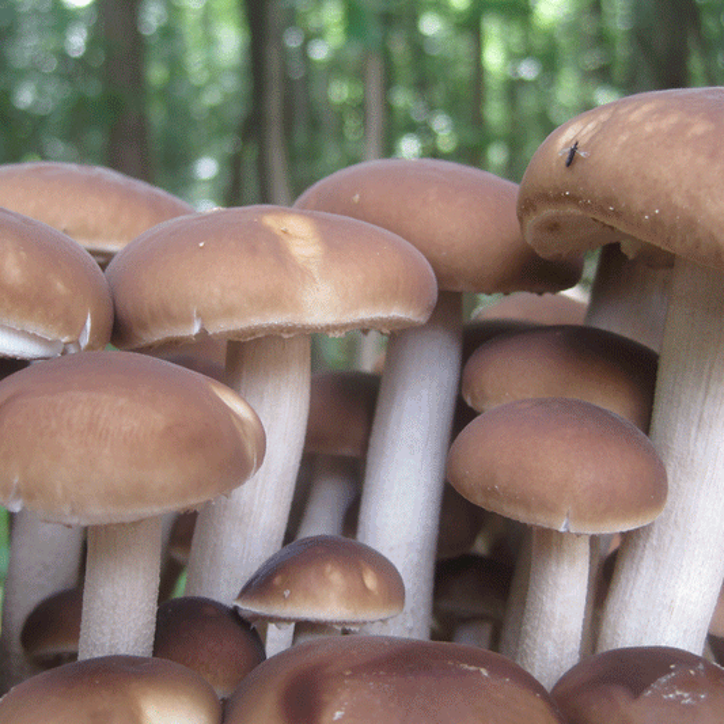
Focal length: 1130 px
Please compute the straight-line distance between the tan mushroom cap seen at (390, 685) and the young mushroom seen at (558, 504). I need it in mm. Just the number. -> 43
I'm trying to tell which is farther from the camera, the young mushroom seen at (558, 504) or the mushroom seen at (433, 347). -> mushroom
Compute the depth of the tan mushroom cap seen at (390, 685) in camera coordinates. I need it in mm. Just the number. -> 152
dist the cream-colored stem seen at (412, 458) to the mushroom seen at (433, 347) in mm? Just the number. -> 24
Edge to edge, how wide is the young mushroom seen at (558, 504) in mm? Just the number. -> 32
Give me the width of the cream-colored stem seen at (412, 458), please. I need it in mm. Just the number. -> 16
